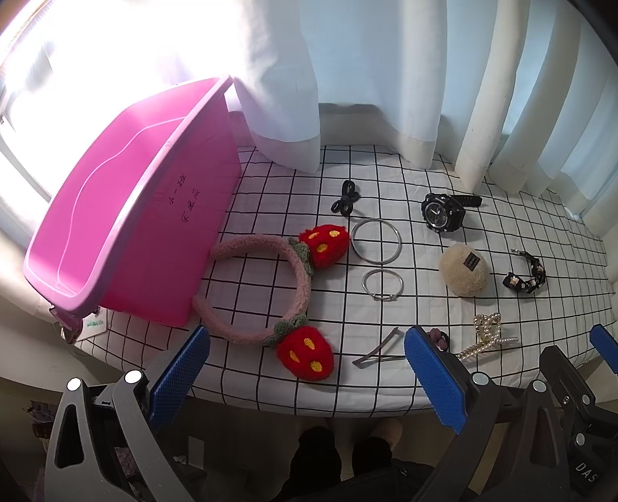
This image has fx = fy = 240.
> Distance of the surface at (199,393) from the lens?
~26.1 centimetres
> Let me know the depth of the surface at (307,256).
~29.0 centimetres
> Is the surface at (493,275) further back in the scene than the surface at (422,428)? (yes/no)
no
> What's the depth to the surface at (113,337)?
~28.9 centimetres
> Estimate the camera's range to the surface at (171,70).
~28.3 centimetres
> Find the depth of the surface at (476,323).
~25.6 centimetres
